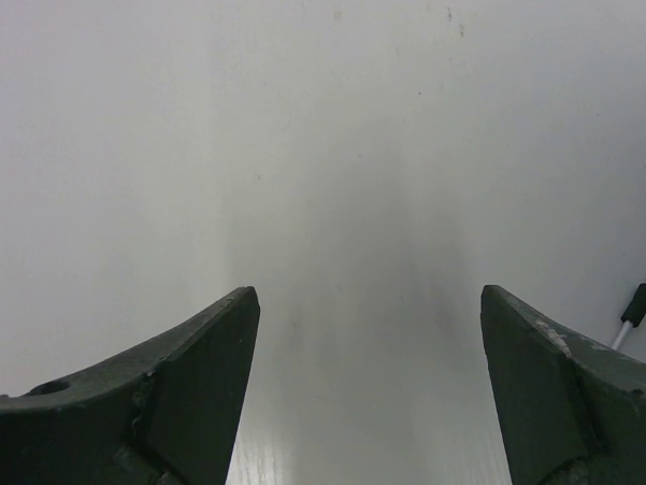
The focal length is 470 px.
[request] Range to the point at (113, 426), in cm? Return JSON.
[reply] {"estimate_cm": 7.3}
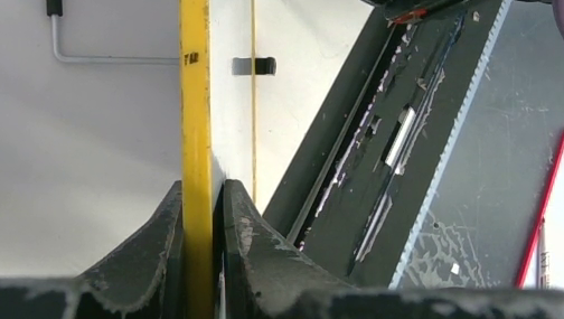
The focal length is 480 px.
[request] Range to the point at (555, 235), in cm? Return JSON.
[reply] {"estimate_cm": 67.7}
